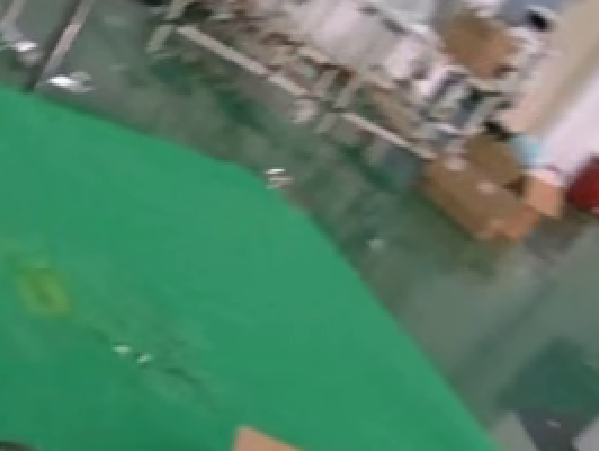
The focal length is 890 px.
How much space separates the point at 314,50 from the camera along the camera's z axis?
516.7 cm

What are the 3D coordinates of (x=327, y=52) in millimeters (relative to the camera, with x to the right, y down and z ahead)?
(153, -987, 5227)

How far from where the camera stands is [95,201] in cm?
70.0

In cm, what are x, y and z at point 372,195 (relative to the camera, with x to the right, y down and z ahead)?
(37.5, -15.3, 469.7)

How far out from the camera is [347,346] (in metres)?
0.771

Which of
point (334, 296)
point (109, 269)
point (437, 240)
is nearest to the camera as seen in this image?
point (109, 269)

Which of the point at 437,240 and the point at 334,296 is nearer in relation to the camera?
the point at 334,296

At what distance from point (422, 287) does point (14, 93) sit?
3.281 m

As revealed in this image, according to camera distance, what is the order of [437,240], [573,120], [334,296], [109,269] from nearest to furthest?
1. [109,269]
2. [334,296]
3. [437,240]
4. [573,120]

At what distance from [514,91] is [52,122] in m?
5.199

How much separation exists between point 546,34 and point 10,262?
5555 mm

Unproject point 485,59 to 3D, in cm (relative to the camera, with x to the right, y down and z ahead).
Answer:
(104.5, -93.2, 520.0)

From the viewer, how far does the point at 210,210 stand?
83.2 cm

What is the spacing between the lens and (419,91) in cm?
581.6

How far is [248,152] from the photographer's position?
13.441ft

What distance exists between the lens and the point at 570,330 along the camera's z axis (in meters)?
4.669

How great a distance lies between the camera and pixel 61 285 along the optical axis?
0.568 metres

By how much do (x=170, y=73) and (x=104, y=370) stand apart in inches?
156.46

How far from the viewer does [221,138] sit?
403.4cm

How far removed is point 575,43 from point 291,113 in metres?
2.478

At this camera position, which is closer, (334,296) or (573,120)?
(334,296)

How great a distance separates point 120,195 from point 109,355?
0.759ft
